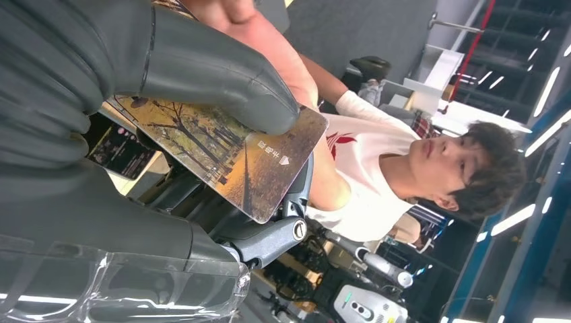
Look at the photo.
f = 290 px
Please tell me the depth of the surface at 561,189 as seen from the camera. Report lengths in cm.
About 316.7 centimeters.
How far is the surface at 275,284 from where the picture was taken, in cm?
192.9 centimeters or so.
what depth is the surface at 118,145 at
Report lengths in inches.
18.3 inches, roughly.
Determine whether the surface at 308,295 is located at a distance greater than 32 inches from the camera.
Yes
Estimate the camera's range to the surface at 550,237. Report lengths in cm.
Looks like 308.1 centimeters.
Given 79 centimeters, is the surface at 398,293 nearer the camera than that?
No
